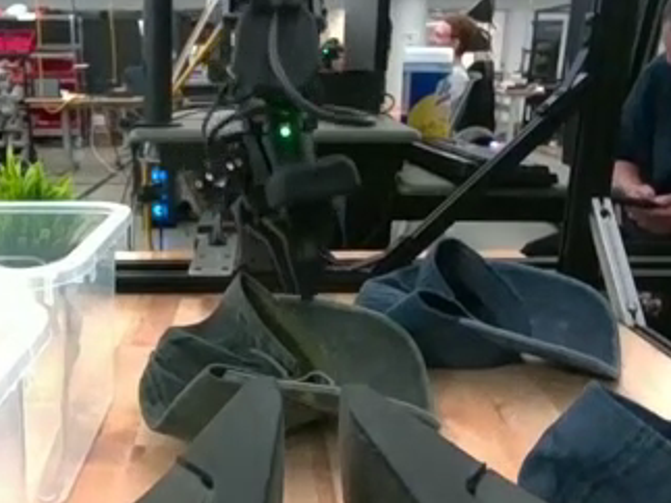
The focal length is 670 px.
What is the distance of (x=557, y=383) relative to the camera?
0.542 meters

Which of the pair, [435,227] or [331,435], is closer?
[331,435]

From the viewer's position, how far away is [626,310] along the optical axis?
682 mm

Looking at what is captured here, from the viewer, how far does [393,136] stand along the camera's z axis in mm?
902

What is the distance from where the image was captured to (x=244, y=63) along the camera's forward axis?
1.527 feet

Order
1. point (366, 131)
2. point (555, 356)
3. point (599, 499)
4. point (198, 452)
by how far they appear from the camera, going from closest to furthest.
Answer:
point (198, 452) < point (599, 499) < point (555, 356) < point (366, 131)

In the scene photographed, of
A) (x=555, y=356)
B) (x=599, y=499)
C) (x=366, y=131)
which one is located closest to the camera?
(x=599, y=499)

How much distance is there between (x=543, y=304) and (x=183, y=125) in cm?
55.1

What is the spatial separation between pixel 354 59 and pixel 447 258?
44.2cm

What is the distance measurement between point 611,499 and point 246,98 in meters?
0.332

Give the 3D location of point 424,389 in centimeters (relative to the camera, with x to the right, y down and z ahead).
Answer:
(6.3, 10.0, 48.9)

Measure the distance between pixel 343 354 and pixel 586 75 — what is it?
1.193 feet

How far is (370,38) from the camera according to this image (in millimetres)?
942

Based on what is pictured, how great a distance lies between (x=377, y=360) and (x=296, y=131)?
17.9cm

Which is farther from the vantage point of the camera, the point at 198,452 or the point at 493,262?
the point at 493,262

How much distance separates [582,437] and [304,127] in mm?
267

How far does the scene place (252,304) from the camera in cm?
46.3

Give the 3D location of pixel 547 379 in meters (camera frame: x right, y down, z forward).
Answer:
(0.166, 0.102, 0.549)

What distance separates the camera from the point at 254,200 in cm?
51.0

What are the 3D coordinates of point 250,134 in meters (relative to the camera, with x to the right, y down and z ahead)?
(-0.062, -0.084, 0.484)

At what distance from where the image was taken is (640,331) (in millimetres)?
653

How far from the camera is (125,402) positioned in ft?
1.583
